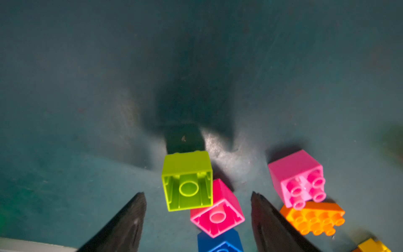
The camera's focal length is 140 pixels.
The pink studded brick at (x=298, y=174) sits 10 centimetres from the camera.
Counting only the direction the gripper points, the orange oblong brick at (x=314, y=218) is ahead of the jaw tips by 2 centimetres.
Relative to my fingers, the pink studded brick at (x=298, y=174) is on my right.
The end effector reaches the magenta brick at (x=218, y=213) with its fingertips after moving 2 centimetres right, 2 centimetres down and 1 centimetre forward.
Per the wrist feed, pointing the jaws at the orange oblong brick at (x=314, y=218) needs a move down.
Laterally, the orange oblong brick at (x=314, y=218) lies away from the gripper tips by 11 centimetres right.
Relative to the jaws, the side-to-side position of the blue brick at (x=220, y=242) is 2 centimetres right.
